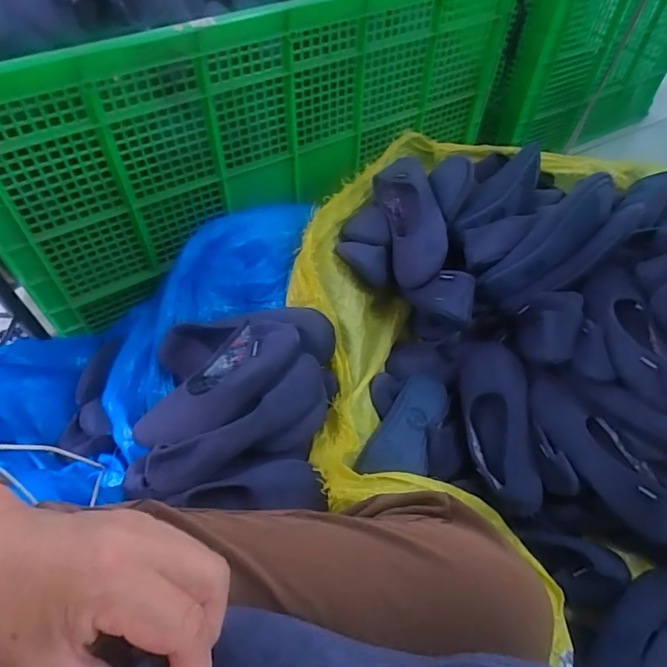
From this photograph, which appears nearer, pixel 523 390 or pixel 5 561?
pixel 5 561

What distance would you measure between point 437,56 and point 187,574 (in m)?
0.99

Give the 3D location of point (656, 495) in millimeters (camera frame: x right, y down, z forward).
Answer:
(409, 206, 610)

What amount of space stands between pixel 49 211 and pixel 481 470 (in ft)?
2.43

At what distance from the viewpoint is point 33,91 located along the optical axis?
0.60 metres

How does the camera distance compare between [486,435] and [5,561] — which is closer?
[5,561]

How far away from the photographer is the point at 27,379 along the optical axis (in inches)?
31.50

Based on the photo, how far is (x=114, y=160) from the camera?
71.7cm

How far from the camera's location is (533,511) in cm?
68.5

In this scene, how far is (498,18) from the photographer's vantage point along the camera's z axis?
36.93 inches

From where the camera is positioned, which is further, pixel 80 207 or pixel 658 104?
pixel 658 104

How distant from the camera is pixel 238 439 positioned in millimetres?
625

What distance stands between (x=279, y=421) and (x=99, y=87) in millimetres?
503

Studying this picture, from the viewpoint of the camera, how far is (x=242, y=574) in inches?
10.80

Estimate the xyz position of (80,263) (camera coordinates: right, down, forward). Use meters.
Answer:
(-0.427, -0.119, 0.814)

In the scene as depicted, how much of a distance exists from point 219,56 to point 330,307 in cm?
39.7

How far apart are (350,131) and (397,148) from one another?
0.322 ft

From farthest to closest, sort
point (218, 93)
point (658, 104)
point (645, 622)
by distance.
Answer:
point (658, 104), point (218, 93), point (645, 622)

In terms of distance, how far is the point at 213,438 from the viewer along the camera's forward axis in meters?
0.61

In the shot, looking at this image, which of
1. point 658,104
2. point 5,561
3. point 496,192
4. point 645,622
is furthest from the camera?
point 658,104

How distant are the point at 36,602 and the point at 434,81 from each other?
103.0 cm

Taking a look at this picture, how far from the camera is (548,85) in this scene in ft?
4.00

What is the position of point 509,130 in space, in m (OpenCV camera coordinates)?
(0.469, -0.540, 1.281)
